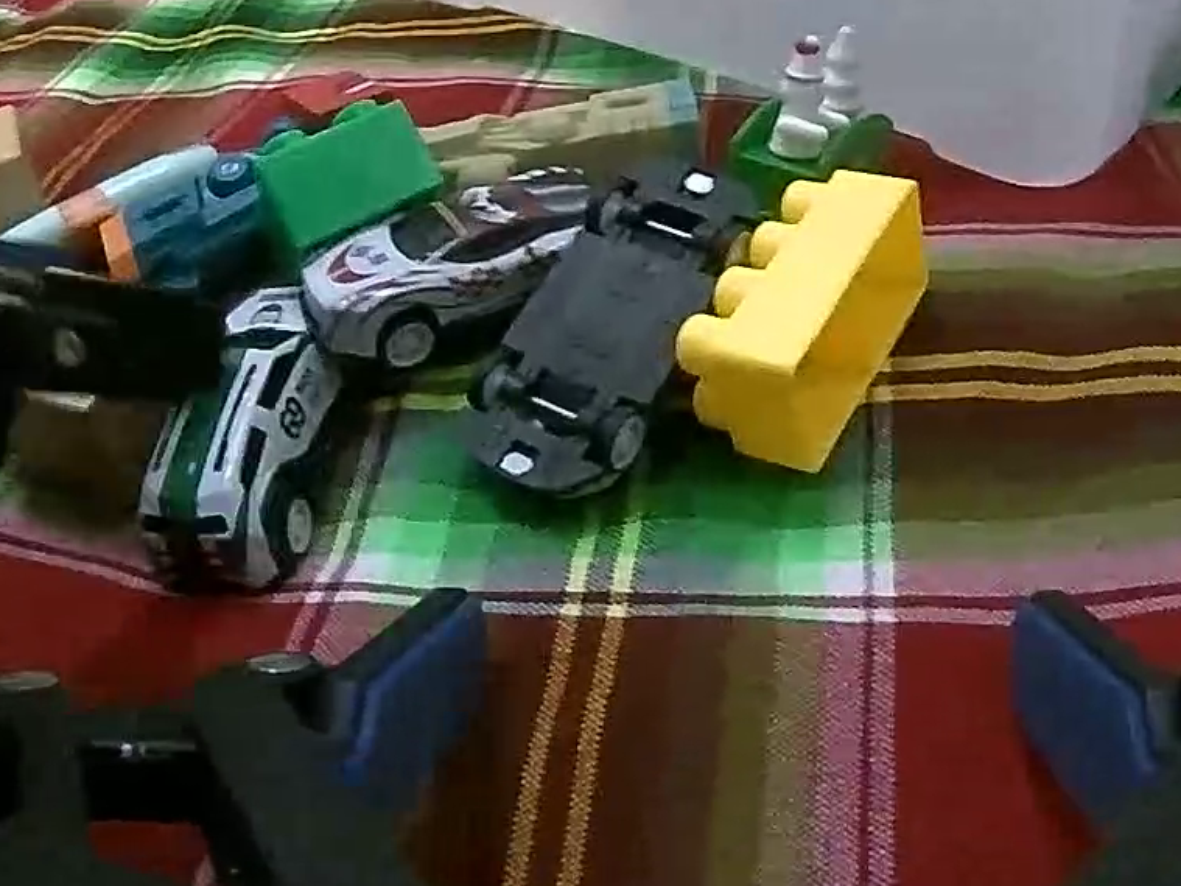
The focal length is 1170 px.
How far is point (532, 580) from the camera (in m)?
0.170
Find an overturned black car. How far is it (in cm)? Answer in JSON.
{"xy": [598, 329], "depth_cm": 18.9}
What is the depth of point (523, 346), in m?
0.190
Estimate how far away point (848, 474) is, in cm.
18.4
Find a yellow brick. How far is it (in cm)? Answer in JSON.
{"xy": [808, 321], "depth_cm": 17.4}
